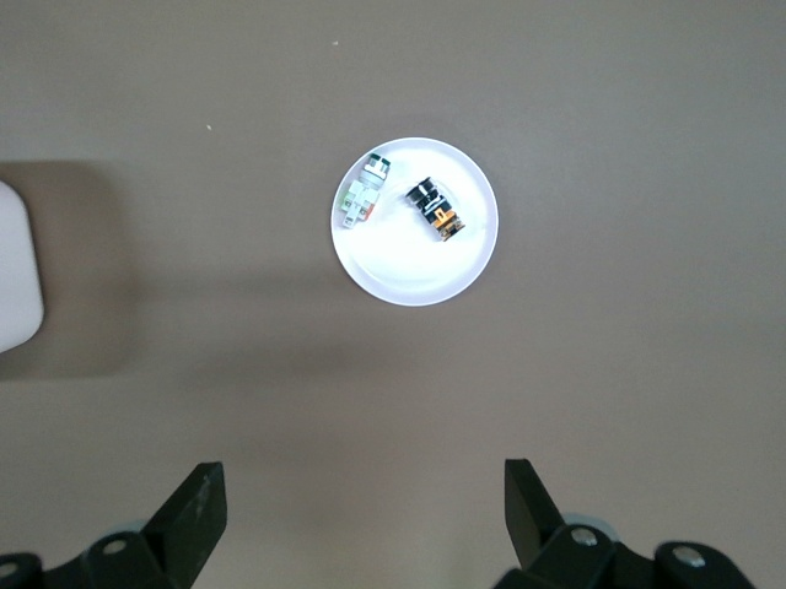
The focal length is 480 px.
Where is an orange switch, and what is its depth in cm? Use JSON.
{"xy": [437, 210], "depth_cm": 50.7}
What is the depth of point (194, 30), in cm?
51.7
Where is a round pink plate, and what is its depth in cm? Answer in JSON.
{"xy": [412, 268], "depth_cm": 55.1}
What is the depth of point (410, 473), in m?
0.595
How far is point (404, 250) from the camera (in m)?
0.548
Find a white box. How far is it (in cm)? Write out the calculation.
Position in the image: (15, 276)
Endpoints: (22, 198), (22, 344)
Apparent size = 344 − 198 = 146 px
Actual size ≈ 16.7 cm
Distance = focal length × actual size ÷ apparent size = 480 × 16.7 ÷ 146 = 54.9 cm
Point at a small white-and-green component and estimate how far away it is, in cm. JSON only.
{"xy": [365, 196], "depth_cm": 50.8}
